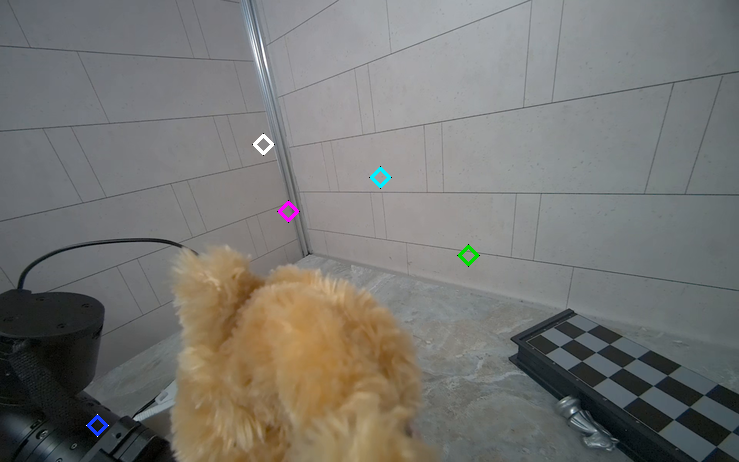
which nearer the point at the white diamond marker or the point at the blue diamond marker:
The point at the blue diamond marker
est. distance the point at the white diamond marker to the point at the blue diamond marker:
73 cm
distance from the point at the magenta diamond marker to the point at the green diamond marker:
58 cm
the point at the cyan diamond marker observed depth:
65 cm
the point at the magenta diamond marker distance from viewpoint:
88 cm
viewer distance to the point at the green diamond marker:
58 cm
